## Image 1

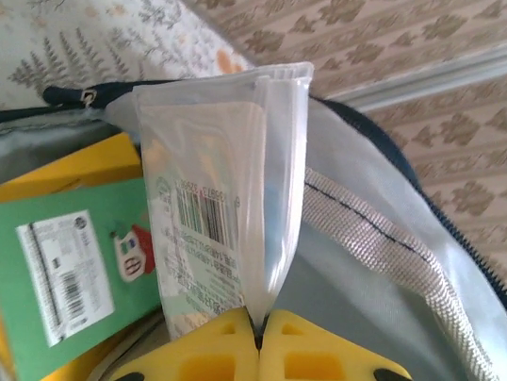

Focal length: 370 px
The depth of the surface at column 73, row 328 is 19.6 centimetres.
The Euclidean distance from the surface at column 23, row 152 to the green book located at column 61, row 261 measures 7.7 centimetres.
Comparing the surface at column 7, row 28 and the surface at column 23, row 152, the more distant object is the surface at column 7, row 28.
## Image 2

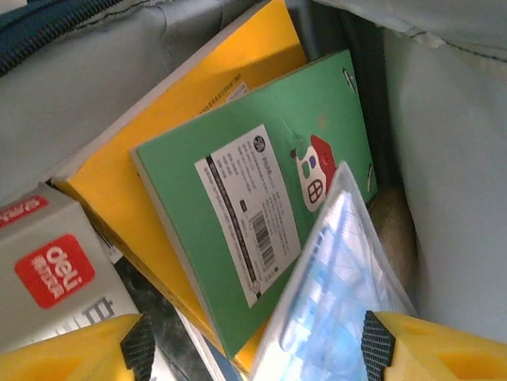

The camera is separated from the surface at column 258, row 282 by 15.1 centimetres.
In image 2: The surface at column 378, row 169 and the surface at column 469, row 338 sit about 17.2 centimetres from each other.
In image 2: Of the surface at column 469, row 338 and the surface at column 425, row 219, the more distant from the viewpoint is the surface at column 425, row 219.
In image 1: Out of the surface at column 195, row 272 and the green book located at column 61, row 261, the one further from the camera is the green book located at column 61, row 261.
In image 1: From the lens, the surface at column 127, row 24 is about 38.2 centimetres away.
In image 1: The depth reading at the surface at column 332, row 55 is 68.7 centimetres.
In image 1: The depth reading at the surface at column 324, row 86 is 80.2 centimetres.
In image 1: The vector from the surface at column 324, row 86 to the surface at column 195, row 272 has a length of 73.5 centimetres.
